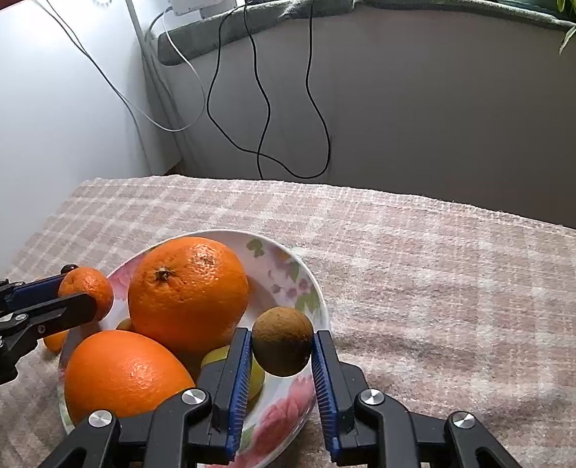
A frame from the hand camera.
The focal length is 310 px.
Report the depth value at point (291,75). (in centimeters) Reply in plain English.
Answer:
From the lens, point (291,75) is about 48.5 centimeters away.
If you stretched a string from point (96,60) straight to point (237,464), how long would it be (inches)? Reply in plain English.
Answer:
From point (96,60) to point (237,464) it is 26.5 inches.
